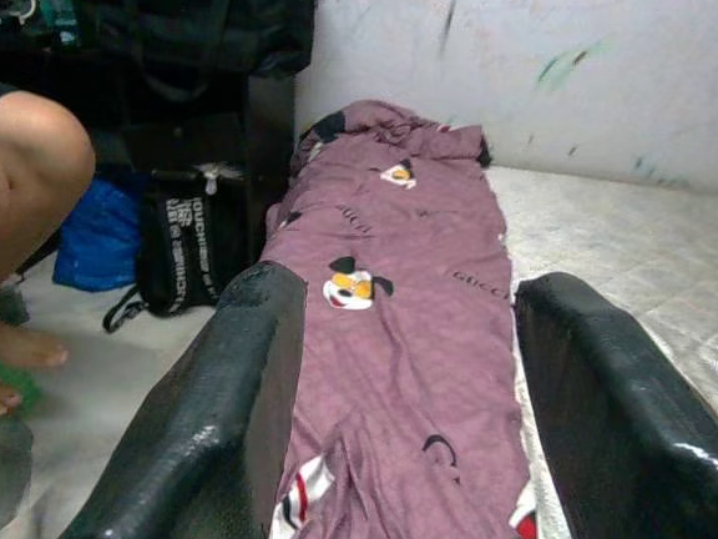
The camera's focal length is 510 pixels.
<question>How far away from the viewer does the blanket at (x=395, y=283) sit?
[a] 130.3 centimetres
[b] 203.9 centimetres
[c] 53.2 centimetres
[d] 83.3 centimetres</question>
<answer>d</answer>
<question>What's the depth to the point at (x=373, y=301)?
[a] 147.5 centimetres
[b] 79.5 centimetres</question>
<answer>b</answer>
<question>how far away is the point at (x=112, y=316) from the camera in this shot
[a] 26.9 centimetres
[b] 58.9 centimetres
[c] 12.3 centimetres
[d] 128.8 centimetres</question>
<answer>d</answer>
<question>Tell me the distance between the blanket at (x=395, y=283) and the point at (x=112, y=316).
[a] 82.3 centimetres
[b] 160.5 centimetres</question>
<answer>a</answer>
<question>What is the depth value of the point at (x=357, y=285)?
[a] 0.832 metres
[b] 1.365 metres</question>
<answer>a</answer>
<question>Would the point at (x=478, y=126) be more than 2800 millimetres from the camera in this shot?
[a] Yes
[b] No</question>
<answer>b</answer>
